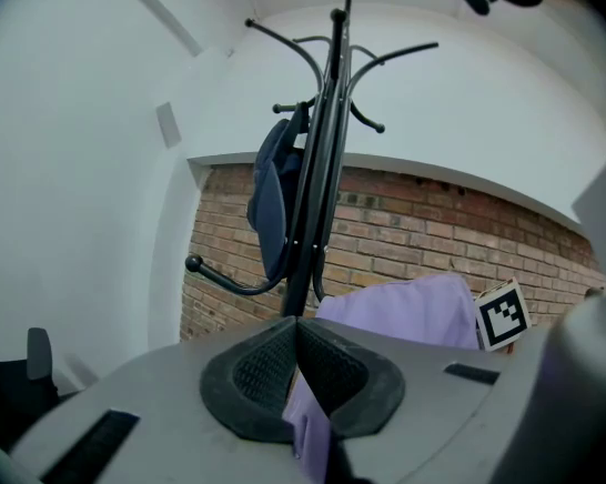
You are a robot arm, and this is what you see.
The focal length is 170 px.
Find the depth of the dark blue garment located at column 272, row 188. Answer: The dark blue garment located at column 272, row 188 sits about 18.9 centimetres away.
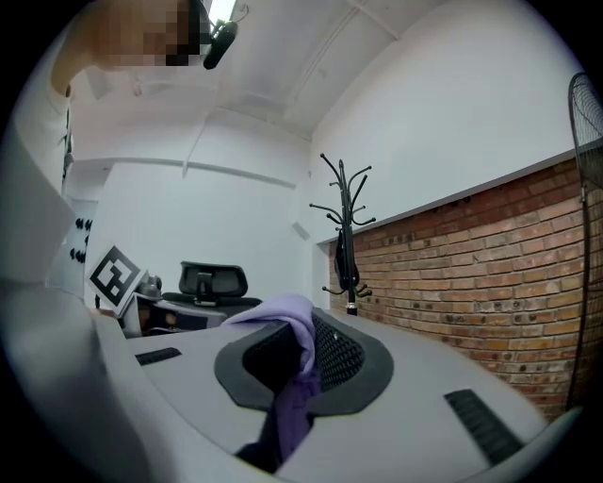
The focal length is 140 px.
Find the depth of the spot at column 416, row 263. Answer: The spot at column 416, row 263 sits about 69.0 centimetres away.
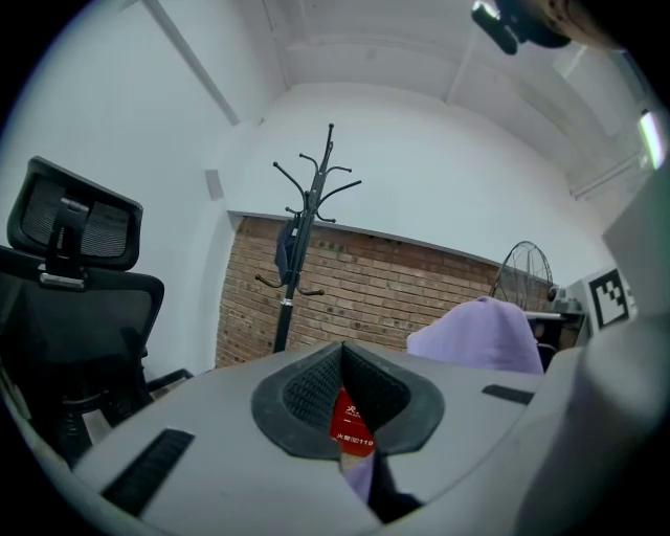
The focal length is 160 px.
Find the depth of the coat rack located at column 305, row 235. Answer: The coat rack located at column 305, row 235 sits about 60.6 centimetres away.
